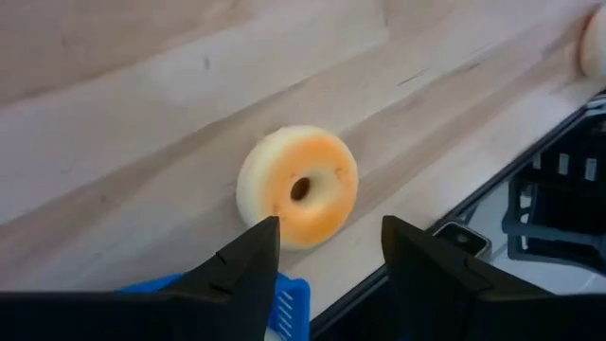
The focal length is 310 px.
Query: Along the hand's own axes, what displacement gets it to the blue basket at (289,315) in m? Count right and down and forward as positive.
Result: -0.020, +0.082, +0.041
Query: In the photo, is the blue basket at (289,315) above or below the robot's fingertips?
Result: below
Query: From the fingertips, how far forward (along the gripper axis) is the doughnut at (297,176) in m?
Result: 0.075
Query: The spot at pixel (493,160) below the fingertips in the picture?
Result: no
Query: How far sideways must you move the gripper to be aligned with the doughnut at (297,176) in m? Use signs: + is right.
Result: -0.015
